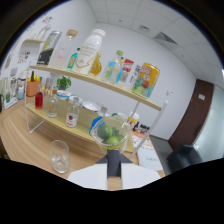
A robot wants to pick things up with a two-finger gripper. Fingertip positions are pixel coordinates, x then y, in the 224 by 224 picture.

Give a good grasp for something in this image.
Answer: [[46, 152], [71, 153]]

